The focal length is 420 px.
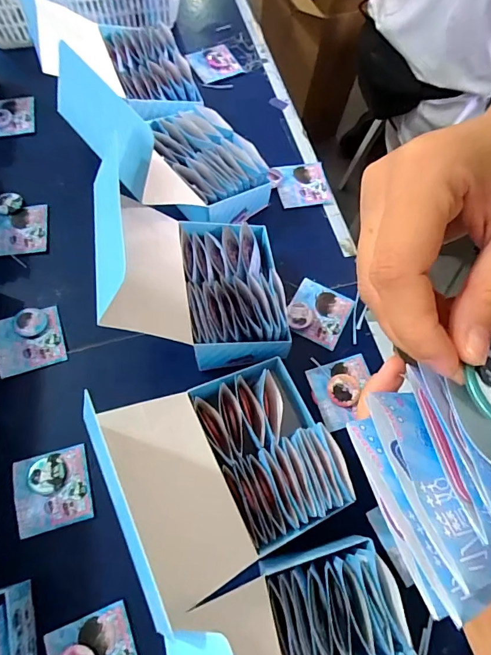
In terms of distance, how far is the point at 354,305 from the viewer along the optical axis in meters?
0.486

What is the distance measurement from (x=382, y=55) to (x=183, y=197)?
62.0 centimetres

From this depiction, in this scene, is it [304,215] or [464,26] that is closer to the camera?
[304,215]

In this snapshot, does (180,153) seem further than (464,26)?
No

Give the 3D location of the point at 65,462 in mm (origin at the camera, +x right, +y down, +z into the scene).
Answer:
(-175, 130, 406)

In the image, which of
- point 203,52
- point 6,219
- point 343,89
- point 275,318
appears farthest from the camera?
point 343,89

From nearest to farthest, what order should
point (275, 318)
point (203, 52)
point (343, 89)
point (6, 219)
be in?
1. point (275, 318)
2. point (6, 219)
3. point (203, 52)
4. point (343, 89)

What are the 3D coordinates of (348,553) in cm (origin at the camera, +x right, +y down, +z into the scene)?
(8.6, 18.9, 35.1)

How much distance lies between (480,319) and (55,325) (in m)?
0.436

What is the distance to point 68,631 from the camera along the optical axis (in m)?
0.356

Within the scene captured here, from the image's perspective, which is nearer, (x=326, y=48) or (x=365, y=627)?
(x=365, y=627)

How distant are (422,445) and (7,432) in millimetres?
421

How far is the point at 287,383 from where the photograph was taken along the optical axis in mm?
409

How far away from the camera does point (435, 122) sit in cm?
86.0

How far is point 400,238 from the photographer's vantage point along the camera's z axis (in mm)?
127

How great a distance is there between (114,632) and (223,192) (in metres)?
0.436

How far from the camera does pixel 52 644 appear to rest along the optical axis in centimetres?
35.2

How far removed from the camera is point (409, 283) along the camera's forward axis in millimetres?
128

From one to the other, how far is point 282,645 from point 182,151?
487 mm

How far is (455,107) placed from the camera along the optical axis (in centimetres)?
81.7

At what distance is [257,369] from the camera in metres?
0.407

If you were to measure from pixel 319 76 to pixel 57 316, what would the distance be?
4.103ft

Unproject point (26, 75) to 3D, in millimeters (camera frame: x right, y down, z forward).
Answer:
(-343, -394, 653)
